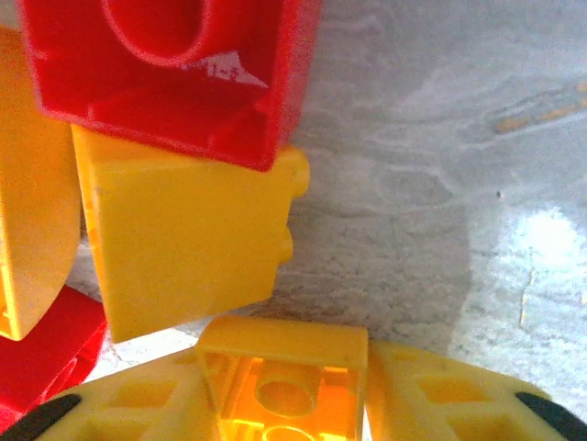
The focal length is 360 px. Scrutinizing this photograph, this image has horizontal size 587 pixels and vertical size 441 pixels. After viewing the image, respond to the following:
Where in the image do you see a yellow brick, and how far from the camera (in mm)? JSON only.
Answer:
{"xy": [285, 359], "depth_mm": 69}

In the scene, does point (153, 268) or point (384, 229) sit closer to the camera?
point (153, 268)

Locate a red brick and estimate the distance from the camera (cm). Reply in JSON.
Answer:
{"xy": [175, 74], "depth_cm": 6.0}

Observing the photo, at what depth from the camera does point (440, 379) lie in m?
0.071

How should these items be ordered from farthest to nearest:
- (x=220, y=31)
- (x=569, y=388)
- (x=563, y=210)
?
(x=569, y=388) > (x=563, y=210) > (x=220, y=31)

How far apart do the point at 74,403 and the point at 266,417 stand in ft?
0.135

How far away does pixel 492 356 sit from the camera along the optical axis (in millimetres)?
84

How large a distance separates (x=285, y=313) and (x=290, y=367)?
0.016 m

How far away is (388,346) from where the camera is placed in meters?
0.084

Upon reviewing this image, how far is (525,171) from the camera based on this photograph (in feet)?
0.201

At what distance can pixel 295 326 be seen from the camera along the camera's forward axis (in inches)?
2.99

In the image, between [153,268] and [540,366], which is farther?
[540,366]

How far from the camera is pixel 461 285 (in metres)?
0.075

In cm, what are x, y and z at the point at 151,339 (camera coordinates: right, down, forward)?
(-4.2, 3.5, 10.6)

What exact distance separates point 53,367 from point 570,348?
118 millimetres

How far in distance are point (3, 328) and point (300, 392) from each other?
6.5 centimetres

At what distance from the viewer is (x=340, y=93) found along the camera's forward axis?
2.39 inches

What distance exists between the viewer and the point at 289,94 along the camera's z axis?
4.3 centimetres

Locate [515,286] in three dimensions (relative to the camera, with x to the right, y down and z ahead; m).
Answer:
(0.045, 0.013, 0.073)
